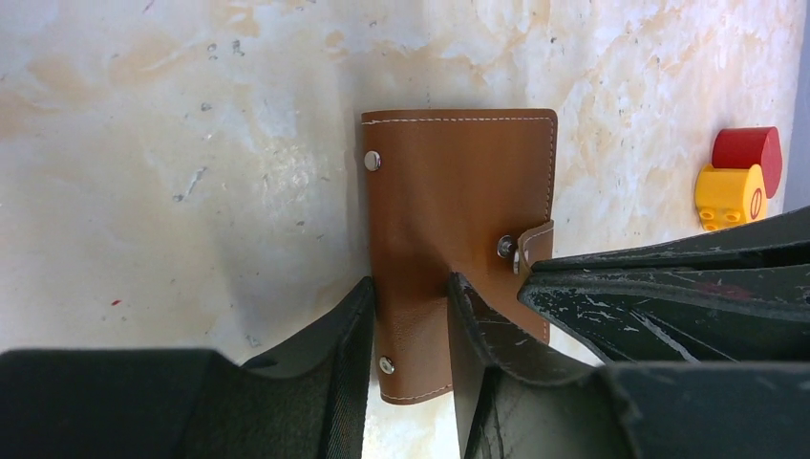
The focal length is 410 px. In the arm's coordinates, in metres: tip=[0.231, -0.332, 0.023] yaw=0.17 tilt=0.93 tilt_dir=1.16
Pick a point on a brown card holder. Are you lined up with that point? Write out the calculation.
Brown card holder: at (459, 163)
Spot straight below the gripper: (411, 283)
Gap right in the picture ~ 0.018 m
Gap up in the picture ~ 0.044 m
Picture right, in the arm's axes = (cos(yaw), sin(yaw)) = (cos(0.17), sin(0.17)) = (0.986, 0.169)
Picture up, in the arm's axes = (-sin(yaw), cos(yaw)) = (-0.169, 0.986)
Move = gap right * picture right + gap up * picture up = 0.018 * (0.986, 0.169) + 0.044 * (-0.169, 0.986) = (0.010, 0.046) m
Goal = tip + move = (0.231, -0.332) + (0.010, 0.046) = (0.241, -0.286) m
Distance to move = sqrt(0.010**2 + 0.046**2) = 0.047 m
Lined up (within 0.02 m)? 0.047 >= 0.02, so no
